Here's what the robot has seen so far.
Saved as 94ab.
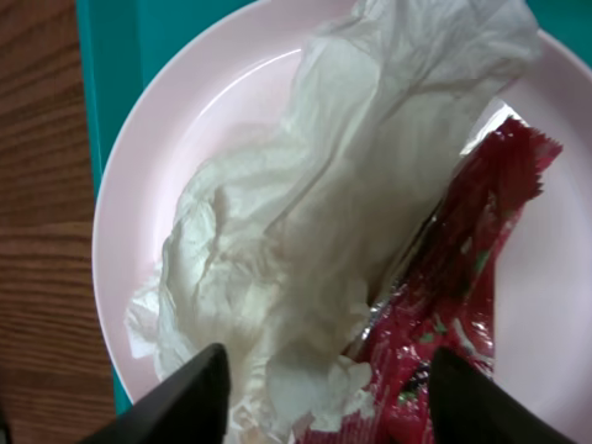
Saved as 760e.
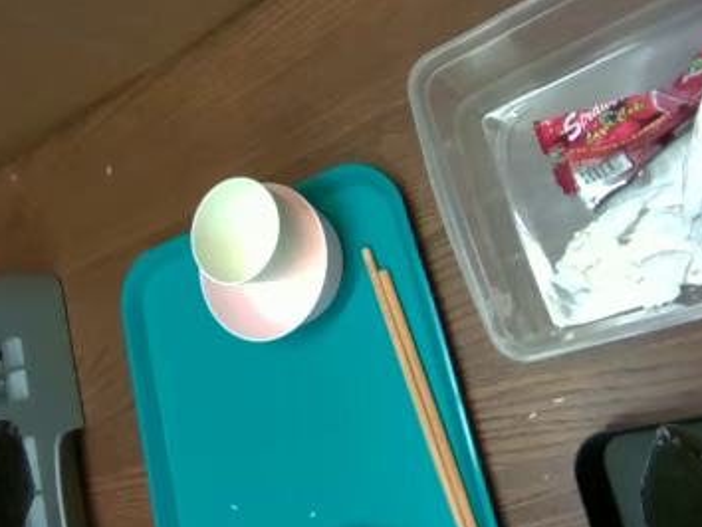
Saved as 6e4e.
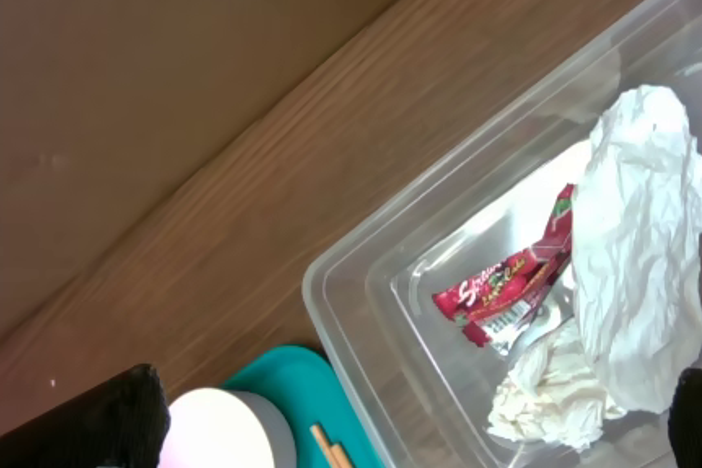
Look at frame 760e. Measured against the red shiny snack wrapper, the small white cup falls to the left in the image.
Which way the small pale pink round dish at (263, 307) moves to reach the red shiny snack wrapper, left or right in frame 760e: right.
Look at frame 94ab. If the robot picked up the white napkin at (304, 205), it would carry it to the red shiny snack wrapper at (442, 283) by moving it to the right in the frame.
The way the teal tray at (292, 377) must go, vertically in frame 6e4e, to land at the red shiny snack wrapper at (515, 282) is up.
